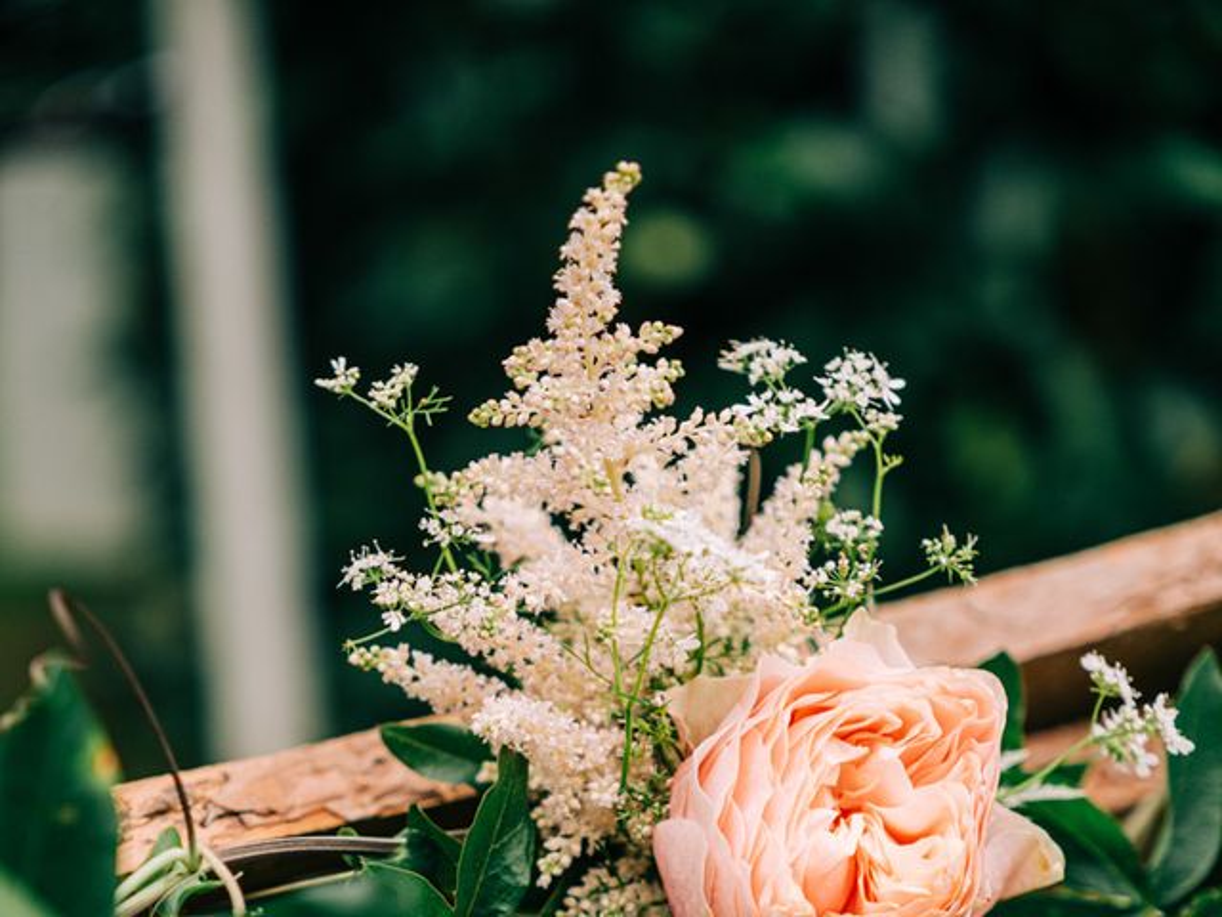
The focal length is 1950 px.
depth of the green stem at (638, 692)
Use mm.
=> The camera is 441 mm from the green stem at (638, 692).
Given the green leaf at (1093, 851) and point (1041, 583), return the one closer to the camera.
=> The green leaf at (1093, 851), I think.
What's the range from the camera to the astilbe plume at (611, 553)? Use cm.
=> Looks like 43.7 cm.
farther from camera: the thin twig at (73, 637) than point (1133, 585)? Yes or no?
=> No.
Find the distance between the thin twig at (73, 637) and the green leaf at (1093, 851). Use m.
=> The distance is about 0.261 m.
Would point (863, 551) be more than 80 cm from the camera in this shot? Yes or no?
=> No.
